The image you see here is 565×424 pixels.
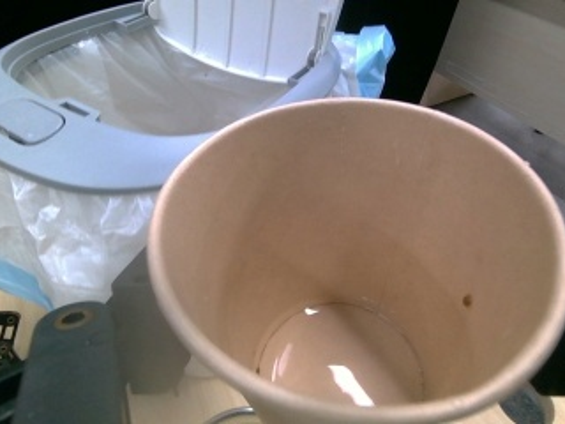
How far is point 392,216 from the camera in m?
0.111

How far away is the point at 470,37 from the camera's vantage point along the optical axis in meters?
1.494

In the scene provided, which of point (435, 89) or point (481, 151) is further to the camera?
point (435, 89)

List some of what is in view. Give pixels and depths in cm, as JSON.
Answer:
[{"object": "cup", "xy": [362, 265], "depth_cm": 13.4}]

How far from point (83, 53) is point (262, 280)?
24.5 centimetres

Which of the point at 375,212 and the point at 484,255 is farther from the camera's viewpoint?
the point at 375,212

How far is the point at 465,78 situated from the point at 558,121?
1.372ft

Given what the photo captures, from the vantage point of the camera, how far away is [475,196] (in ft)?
0.278

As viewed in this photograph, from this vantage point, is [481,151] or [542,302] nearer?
[542,302]

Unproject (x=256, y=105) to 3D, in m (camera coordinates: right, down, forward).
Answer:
(-0.020, -0.087, 0.316)

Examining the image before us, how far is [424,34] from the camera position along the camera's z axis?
1242mm

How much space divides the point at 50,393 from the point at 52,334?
0.013m

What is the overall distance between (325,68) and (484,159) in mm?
165

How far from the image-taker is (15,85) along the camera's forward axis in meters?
0.202

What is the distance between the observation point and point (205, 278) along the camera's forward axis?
8.6cm

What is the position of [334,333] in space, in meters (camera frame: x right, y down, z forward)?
(0.019, 0.044, 0.140)

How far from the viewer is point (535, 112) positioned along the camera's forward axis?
1361mm

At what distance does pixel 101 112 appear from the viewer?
0.296 meters
